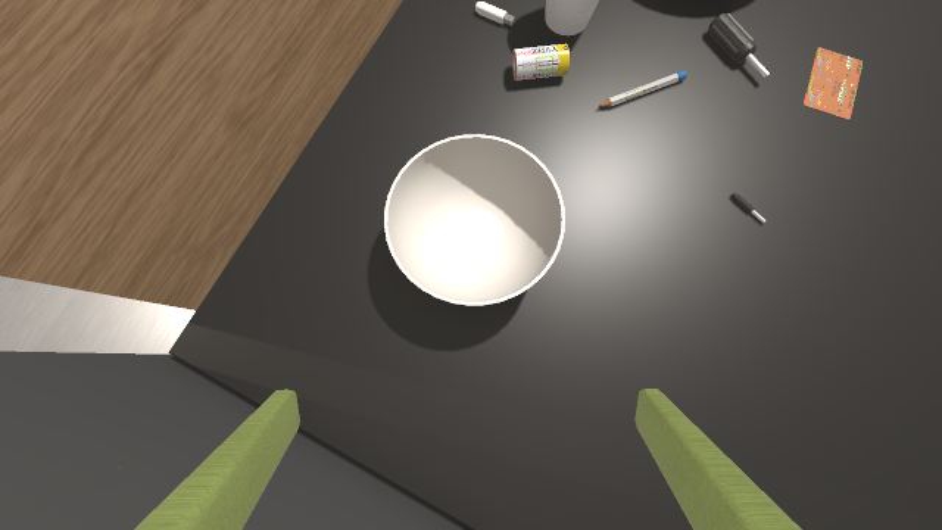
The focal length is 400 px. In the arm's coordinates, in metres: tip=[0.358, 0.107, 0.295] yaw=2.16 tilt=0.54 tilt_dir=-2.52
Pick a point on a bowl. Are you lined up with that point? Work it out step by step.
Bowl: at (474, 220)
Spot straight below the gripper: (474, 372)
Offset right in the picture ≈ 0.002 m
Offset up in the picture ≈ 0.163 m
Picture right, in the arm's axes = (cos(yaw), sin(yaw)) = (cos(2.16), sin(2.16)) = (-0.556, 0.831)
Picture up, in the arm's axes = (-sin(yaw), cos(yaw)) = (-0.831, -0.556)
Move = offset right * picture right + offset up * picture up = 0.002 * (-0.556, 0.831) + 0.163 * (-0.831, -0.556) = (-0.137, -0.089) m
Goal = tip + move = (0.358, 0.107) + (-0.137, -0.089) = (0.221, 0.018) m
Distance to move = sqrt((-0.137)^2 + (-0.089)^2) = 0.163 m
Lined up (within 0.02 m)? 0.163 >= 0.02, so no
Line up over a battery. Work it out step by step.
Battery: at (540, 62)
Spot straight below the gripper: (474, 372)
Offset right in the picture ≈ 0.078 m
Offset up in the picture ≈ 0.341 m
Picture right, in the arm's axes = (cos(yaw), sin(yaw)) = (cos(2.16), sin(2.16)) = (-0.556, 0.831)
Picture up, in the arm's axes = (-sin(yaw), cos(yaw)) = (-0.831, -0.556)
Move = offset right * picture right + offset up * picture up = 0.078 * (-0.556, 0.831) + 0.341 * (-0.831, -0.556) = (-0.327, -0.125) m
Goal = tip + move = (0.358, 0.107) + (-0.327, -0.125) = (0.031, -0.018) m
Distance to move = sqrt((-0.327)^2 + (-0.125)^2) = 0.350 m
Lined up to begin with (within 0.02 m)? 0.350 >= 0.02, so no
